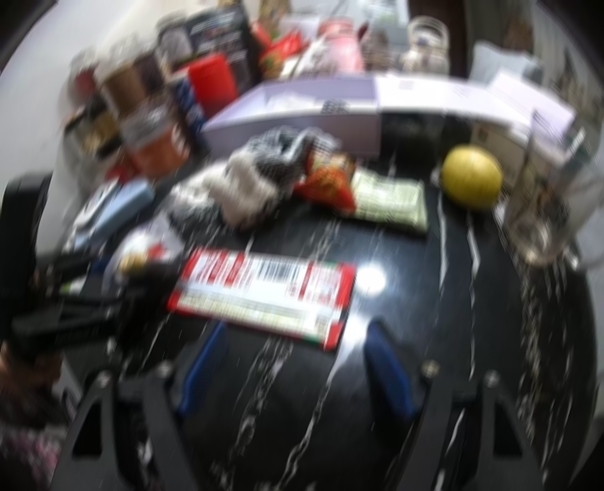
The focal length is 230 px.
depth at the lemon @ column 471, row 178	139 millimeters
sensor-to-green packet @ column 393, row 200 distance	177 millimeters
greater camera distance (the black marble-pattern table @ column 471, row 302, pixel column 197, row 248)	pixel column 197, row 248
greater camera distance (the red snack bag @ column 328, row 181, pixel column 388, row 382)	the red snack bag @ column 328, row 181
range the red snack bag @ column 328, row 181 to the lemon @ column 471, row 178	119 millimeters
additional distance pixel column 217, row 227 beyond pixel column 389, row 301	74 millimeters
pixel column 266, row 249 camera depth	186 millimeters
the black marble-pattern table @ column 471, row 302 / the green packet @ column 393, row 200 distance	102 millimeters
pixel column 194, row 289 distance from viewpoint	169 millimeters
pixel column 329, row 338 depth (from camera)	129 millimeters
